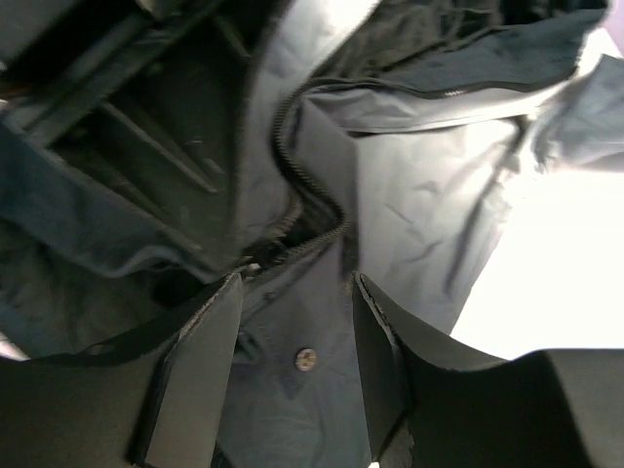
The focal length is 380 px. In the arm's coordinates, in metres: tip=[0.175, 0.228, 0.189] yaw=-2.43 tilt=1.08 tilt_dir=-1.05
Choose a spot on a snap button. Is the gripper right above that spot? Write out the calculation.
Snap button: pixel (306, 356)
Going straight down, the gripper lands at: (278, 285)
Offset right in the image ≈ 0.018 m
Offset up in the image ≈ -0.034 m
Image right, in the arm's axes = (cos(yaw), sin(yaw)) = (cos(-2.43), sin(-2.43)) = (-0.757, -0.653)
Image up, in the arm's axes = (-sin(yaw), cos(yaw)) = (0.653, -0.757)
Move = offset right × image right + offset up × image up = 0.018 × (-0.757, -0.653) + (-0.034) × (0.653, -0.757) = (-0.036, 0.014) m
New position = tip + move = (0.175, 0.228) + (-0.036, 0.014) = (0.139, 0.242) m
Distance to move = √((-0.036)² + 0.014²) = 0.039 m
Lined up (within 0.02 m)? 0.039 ≥ 0.02, so no
